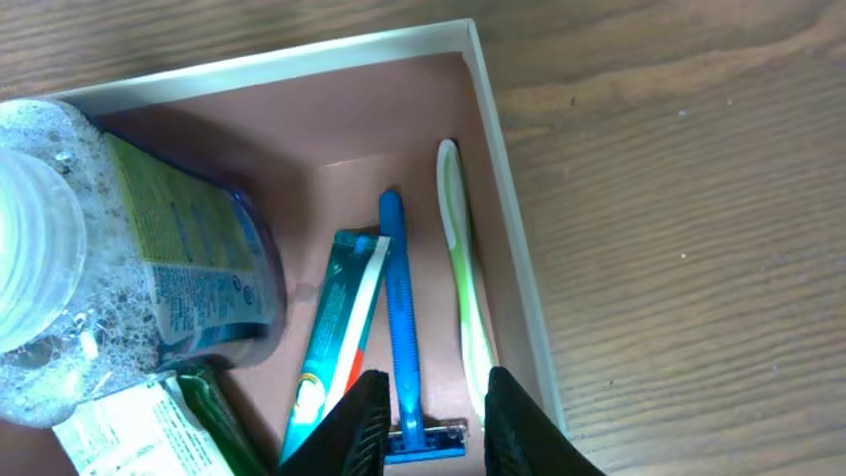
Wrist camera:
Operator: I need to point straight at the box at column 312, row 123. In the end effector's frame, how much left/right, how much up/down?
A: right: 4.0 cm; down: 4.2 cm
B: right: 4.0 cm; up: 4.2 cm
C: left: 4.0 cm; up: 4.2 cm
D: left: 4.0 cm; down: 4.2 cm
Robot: C
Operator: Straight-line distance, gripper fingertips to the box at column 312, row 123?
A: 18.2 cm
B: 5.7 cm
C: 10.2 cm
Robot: C
